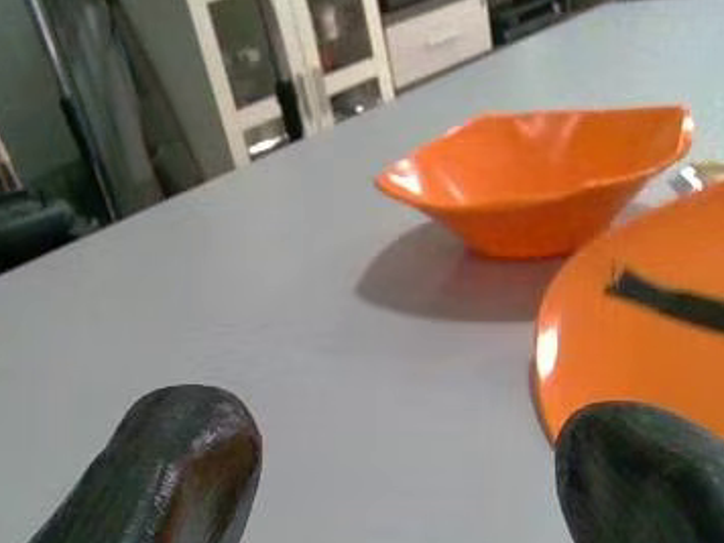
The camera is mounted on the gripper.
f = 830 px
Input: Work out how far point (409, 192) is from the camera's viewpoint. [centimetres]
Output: ~51.5 centimeters.
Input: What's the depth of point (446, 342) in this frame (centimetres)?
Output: ~41.5 centimeters.
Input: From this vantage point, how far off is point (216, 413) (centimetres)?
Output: ~9.0 centimeters.
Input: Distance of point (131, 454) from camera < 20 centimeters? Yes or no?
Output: Yes.
